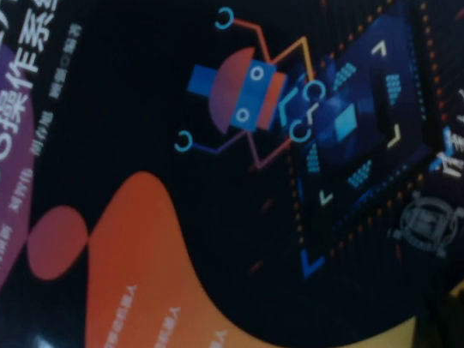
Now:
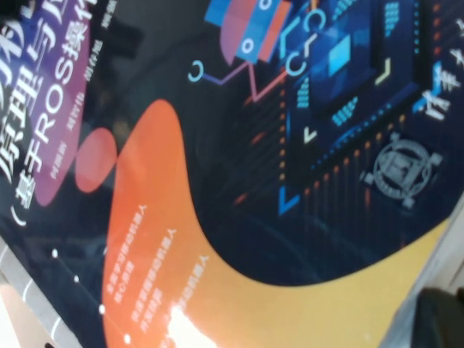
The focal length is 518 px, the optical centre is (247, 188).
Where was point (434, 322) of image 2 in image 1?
on the gripper
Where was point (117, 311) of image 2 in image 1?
out of view
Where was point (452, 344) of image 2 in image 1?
on the gripper
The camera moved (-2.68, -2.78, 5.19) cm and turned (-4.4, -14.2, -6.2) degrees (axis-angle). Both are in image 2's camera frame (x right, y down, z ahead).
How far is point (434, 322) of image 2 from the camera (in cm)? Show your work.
Same point in image 1: it moves with the camera, so can't triangulate
Estimated depth ≈ 10.2 cm
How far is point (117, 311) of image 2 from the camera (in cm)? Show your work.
Same point in image 1: out of view, so can't triangulate
Estimated depth ≈ 17.9 cm
